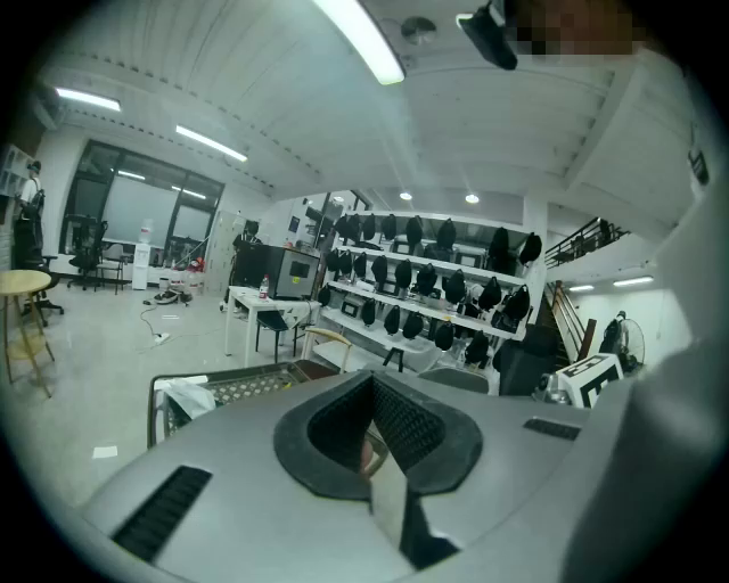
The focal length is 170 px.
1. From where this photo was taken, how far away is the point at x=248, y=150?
About 2.183 m.
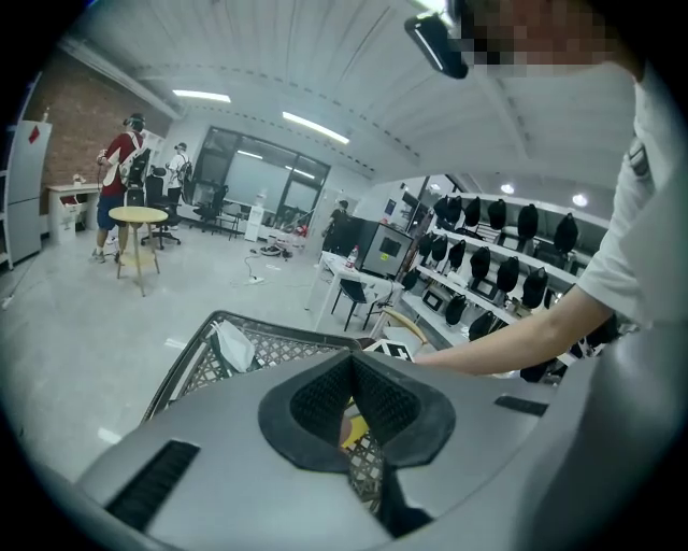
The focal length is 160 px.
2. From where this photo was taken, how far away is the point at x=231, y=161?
About 3.078 m.
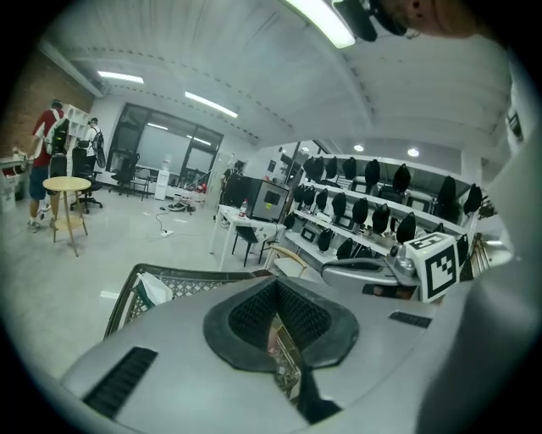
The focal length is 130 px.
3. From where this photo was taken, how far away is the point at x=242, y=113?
About 2.702 m.
